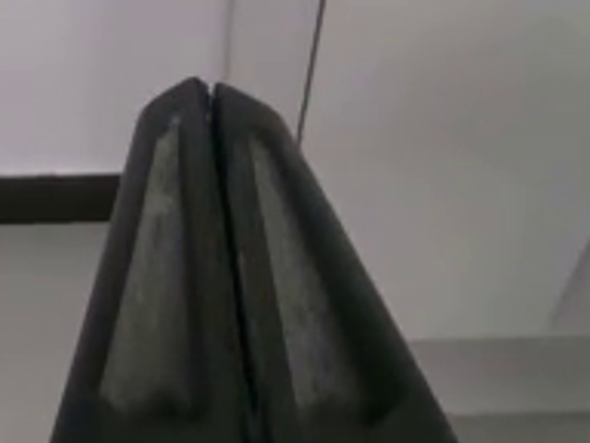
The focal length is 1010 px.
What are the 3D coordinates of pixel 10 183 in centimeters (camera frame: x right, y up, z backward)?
(-29.6, 3.9, -100.5)

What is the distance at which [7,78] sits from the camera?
2.998 ft

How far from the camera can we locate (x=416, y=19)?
60.7cm

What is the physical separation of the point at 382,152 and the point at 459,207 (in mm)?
92

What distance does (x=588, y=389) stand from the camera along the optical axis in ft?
3.315

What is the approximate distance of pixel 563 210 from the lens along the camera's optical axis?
775 millimetres

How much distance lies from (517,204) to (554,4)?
17.9 centimetres

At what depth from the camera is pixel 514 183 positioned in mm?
740

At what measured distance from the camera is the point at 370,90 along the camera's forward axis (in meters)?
0.641

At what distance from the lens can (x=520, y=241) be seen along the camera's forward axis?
794 millimetres

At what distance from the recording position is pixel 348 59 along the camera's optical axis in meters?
0.617

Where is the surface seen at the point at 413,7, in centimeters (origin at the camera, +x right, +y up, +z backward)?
(6.6, 12.5, -59.9)

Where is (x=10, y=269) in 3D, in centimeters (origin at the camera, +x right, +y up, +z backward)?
(-29.7, -5.0, -101.4)

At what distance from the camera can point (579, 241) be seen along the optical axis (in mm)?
809
